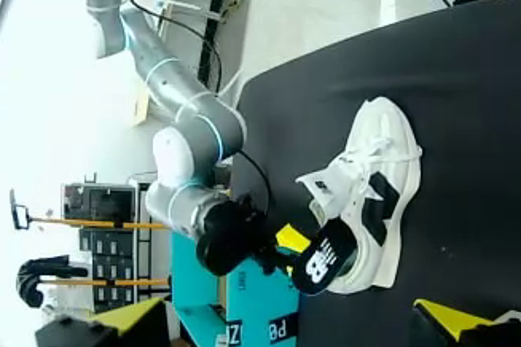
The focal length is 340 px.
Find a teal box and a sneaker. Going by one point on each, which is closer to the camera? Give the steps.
Teal box: pixel (257, 323), depth ~ 59.9 cm
Sneaker: pixel (367, 187), depth ~ 42.9 cm
Comparison: 42.9 < 59.9
Closer: sneaker
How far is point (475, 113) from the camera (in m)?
0.377
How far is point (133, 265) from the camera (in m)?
2.750
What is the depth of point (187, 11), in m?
3.255
